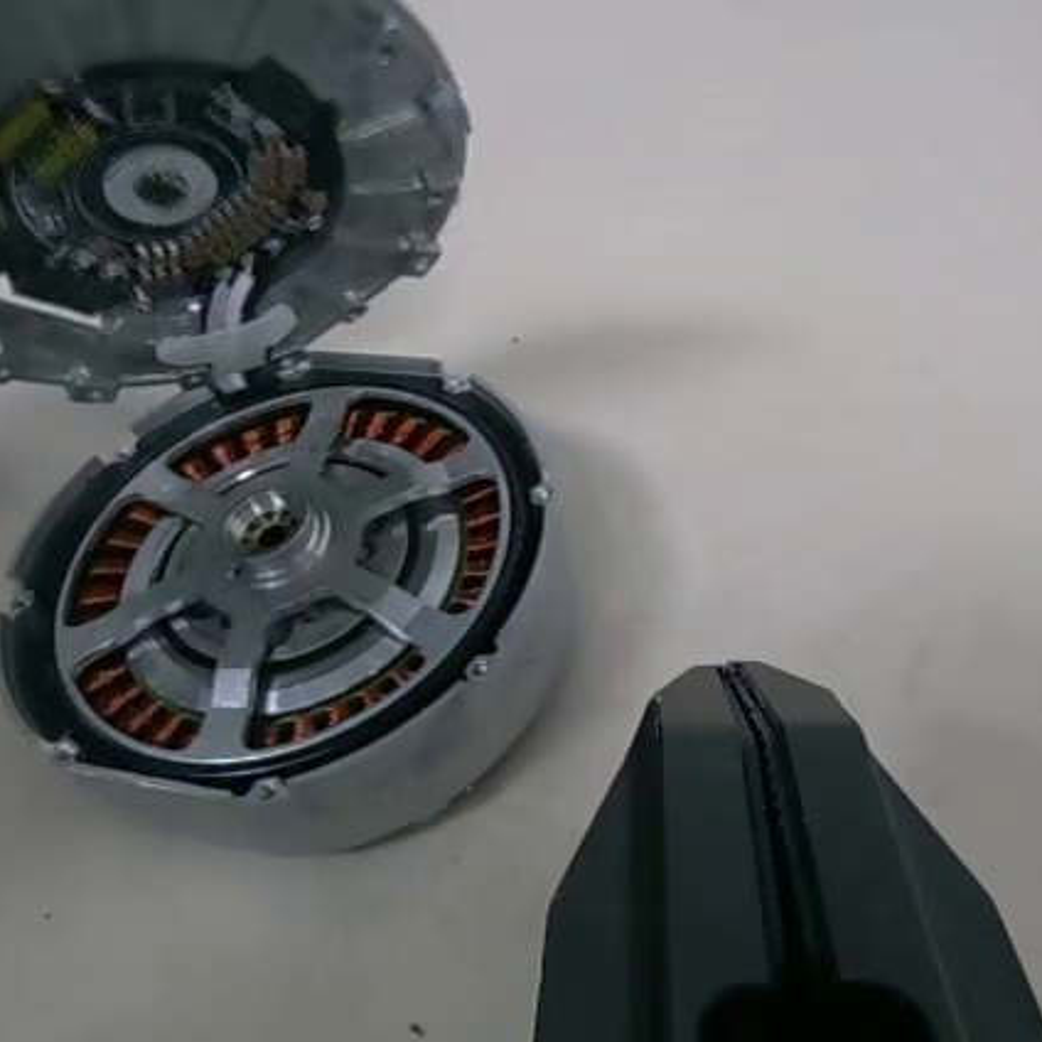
Turning the image 90 degrees clockwise, in which half would the round copper-wound motor housing land, top or bottom?
top
An instruction says 'move ___ from the lid to reach the round copper-wound motor housing' in the camera's view. Which word would make it wrong, right or left?
left
If this photo were rotated 180 degrees, which would then sit nearer the bottom edge, the lid or the round copper-wound motor housing?
the lid
Which thirds line could the lid reach without crossing the centre of the frame: right or left?
left
After mirroring the image left-to-right, which would appear higher, the lid or the round copper-wound motor housing?
the lid
